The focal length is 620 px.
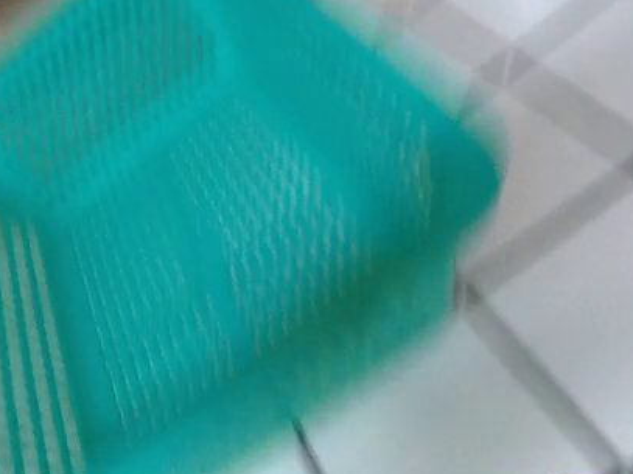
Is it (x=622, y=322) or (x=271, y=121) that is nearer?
(x=622, y=322)

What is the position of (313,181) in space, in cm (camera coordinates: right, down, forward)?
(-0.2, -3.2, 36.2)

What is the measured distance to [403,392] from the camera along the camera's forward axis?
0.271m

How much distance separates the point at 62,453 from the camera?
1.002 ft

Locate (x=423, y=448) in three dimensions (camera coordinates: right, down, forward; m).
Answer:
(0.045, 0.089, 0.254)

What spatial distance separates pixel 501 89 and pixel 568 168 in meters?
0.069

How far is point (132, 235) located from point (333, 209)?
15.2 centimetres

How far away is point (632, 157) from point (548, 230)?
0.164 ft

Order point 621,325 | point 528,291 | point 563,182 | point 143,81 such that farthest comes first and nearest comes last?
point 143,81
point 563,182
point 528,291
point 621,325

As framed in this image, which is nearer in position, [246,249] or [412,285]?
[412,285]

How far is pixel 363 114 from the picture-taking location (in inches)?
10.49

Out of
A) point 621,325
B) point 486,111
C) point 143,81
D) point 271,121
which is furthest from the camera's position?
point 143,81

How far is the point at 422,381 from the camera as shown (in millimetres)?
271

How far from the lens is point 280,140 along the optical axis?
1.296ft

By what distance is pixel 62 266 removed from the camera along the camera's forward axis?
0.424 m

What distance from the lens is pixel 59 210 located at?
461 mm

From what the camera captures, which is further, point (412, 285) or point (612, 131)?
point (612, 131)

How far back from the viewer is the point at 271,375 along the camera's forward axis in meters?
0.187

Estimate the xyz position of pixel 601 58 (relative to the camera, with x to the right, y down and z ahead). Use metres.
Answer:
(0.144, -0.090, 0.328)

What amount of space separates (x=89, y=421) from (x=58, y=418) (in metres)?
0.017

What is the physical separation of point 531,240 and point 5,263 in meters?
0.320

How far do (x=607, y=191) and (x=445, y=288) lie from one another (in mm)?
95

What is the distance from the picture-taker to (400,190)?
28.0cm
